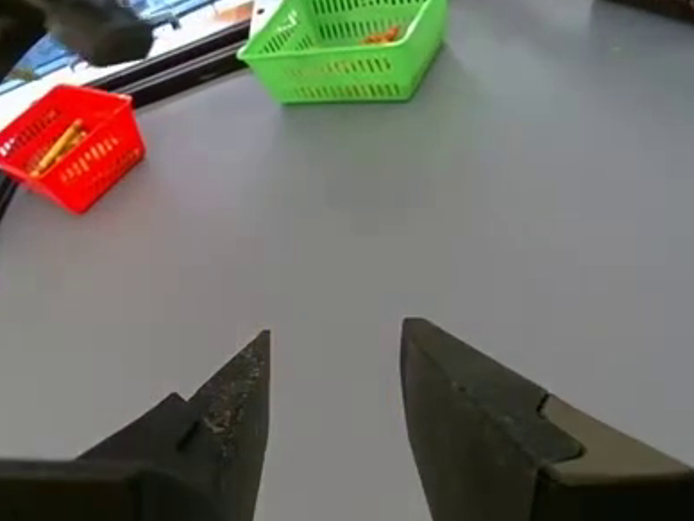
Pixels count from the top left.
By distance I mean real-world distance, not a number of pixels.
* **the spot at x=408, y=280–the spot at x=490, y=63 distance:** 21.2cm
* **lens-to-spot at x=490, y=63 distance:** 45.5cm
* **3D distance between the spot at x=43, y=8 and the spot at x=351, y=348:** 23.8cm
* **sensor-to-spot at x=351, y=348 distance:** 31.7cm
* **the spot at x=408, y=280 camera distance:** 33.8cm
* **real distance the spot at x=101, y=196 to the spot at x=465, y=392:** 49.3cm
